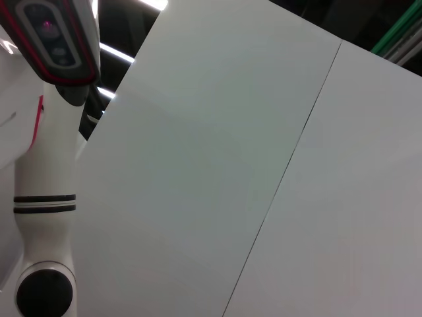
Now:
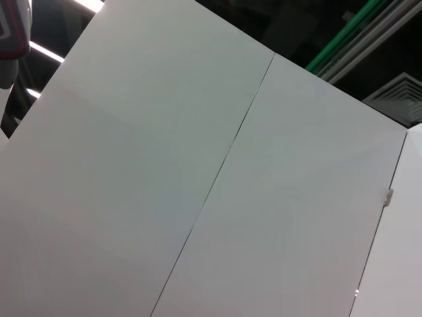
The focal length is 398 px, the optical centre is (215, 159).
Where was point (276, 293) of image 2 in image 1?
[350, 295]
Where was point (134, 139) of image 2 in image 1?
[199, 140]
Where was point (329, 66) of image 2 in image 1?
[400, 43]
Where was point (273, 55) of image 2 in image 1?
[340, 42]
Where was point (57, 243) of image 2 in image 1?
[131, 243]
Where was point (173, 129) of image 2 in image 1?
[237, 127]
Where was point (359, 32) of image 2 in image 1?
out of view
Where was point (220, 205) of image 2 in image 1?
[287, 203]
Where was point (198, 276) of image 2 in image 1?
[268, 276]
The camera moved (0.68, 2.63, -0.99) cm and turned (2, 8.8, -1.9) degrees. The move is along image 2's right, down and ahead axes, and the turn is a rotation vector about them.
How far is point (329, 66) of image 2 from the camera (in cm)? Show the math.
Match in image 1: (400, 43)
Lens distortion: small
With the camera's turn undone = (400, 43) rotated by (-2, -8.8, 1.9) degrees = (332, 69)
Disparity in x = 332 − 329 = 3 px, too small to triangulate
Depth by eye ≈ 297.6 cm
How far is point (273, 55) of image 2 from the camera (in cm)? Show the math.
Match in image 1: (340, 42)
Lens distortion: small
With the camera's turn undone = (340, 42) rotated by (-2, -8.8, 1.9) degrees = (278, 64)
Disparity in y = 64 − 55 = 9 px, too small to triangulate
Depth by eye ≈ 99.9 cm
